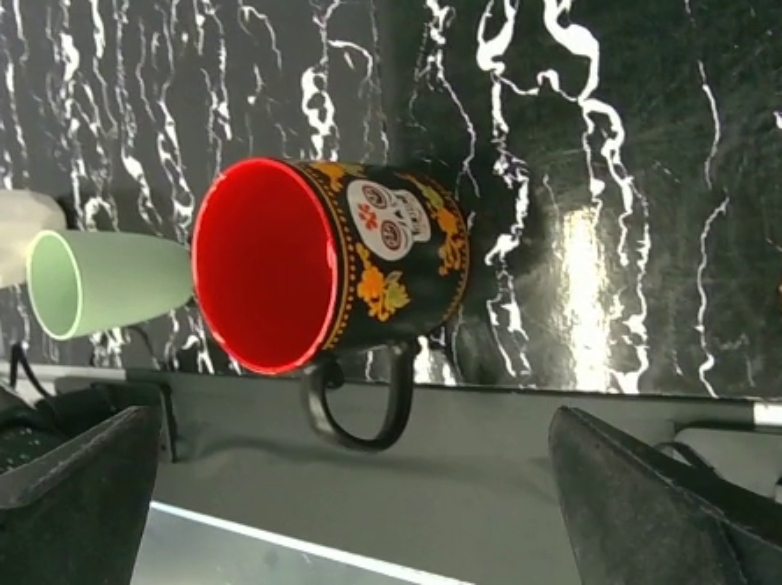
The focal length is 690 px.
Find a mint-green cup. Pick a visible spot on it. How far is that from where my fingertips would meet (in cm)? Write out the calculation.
Where the fingertips would meet: at (352, 420), depth ≈ 14.9 cm
Mint-green cup: at (94, 280), depth ≈ 46.8 cm
Forward = object depth - fingertip depth = 46.8 - 14.9 = 31.9 cm
Right of the fingertips ≈ -18.0 cm
Down from the fingertips ≈ -5.4 cm
Straight-line distance = sqrt(forward^2 + right^2 + down^2) = sqrt(31.9^2 + (-18.0)^2 + (-5.4)^2) = 37.0 cm
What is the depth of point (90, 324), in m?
0.479
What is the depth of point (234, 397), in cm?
53.7
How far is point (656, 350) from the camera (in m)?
0.328
